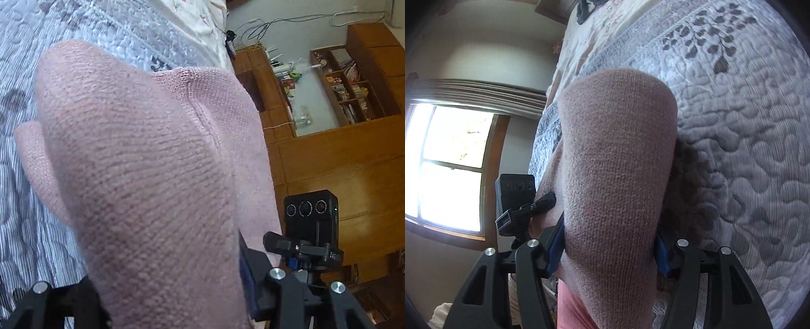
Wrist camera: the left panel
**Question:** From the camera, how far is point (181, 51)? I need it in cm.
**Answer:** Its depth is about 43.2 cm.

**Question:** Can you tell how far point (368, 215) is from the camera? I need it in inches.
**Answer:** About 50.7 in from the camera.

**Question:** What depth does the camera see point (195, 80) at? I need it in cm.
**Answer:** About 11.8 cm.

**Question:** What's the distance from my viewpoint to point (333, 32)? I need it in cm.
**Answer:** The depth is 185.9 cm.

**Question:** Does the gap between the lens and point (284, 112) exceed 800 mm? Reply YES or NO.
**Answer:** YES

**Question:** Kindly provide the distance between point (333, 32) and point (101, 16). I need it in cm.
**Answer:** It's about 281.6 cm.

